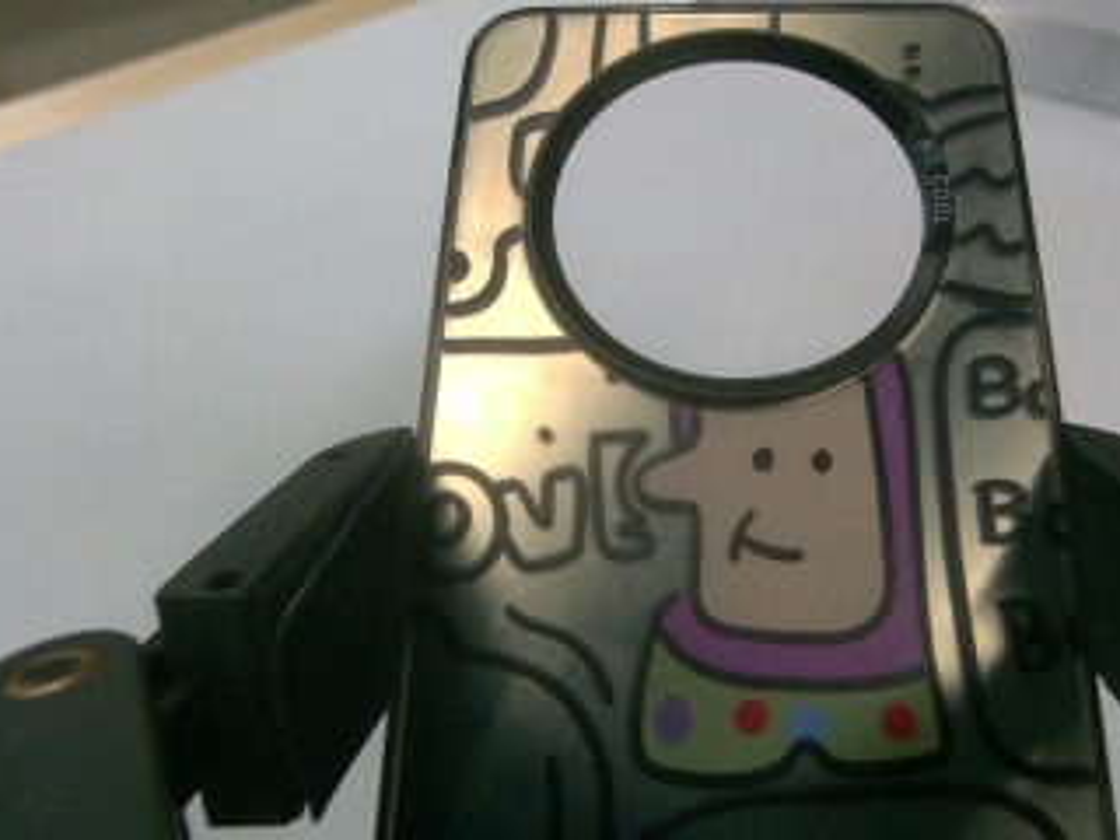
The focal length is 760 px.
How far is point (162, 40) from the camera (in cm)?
129.9
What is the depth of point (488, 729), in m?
0.077
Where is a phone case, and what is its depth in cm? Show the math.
Pixel: (743, 635)
Edge pixels: (421, 421), (1051, 421)
Apparent span = 1051 - 421 = 630 px
True span ≈ 7.0 cm
Distance from the camera = focal length × true span / apparent span = 760 × 7.0 / 630 = 8.4 cm
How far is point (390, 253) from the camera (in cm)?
26.5
